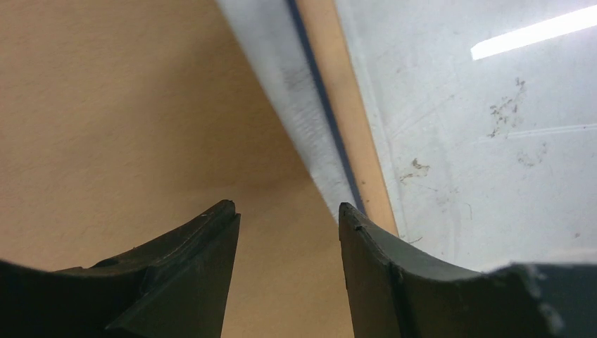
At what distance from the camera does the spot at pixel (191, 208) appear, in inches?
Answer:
I'd estimate 6.5 in.
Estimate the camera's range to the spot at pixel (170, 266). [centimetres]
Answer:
7.4 cm or so.
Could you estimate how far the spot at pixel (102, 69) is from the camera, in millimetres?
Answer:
Roughly 130 mm from the viewpoint.
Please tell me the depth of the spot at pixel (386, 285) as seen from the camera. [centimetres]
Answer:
Maybe 6.7 cm.
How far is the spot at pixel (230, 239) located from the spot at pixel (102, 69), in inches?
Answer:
~3.6 in
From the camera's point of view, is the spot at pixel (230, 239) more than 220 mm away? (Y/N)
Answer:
N
